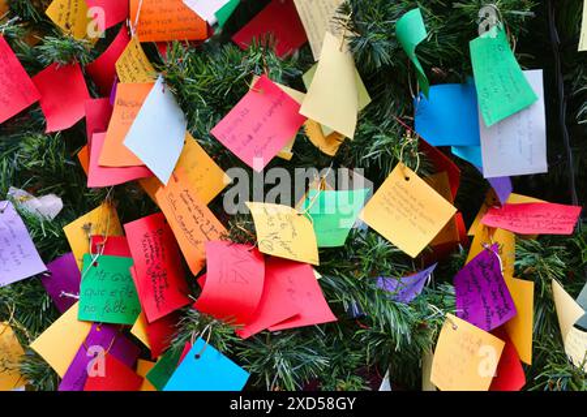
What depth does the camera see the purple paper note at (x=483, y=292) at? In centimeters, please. 97.5 centimeters.
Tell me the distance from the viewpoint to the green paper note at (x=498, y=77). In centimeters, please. 97.9 centimeters.
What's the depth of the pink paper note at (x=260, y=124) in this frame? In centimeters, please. 96.2 centimeters.
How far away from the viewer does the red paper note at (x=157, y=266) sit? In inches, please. 37.2 inches.
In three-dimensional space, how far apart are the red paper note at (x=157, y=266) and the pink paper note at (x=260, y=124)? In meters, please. 0.167 meters.
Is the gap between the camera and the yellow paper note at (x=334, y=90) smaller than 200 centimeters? Yes.
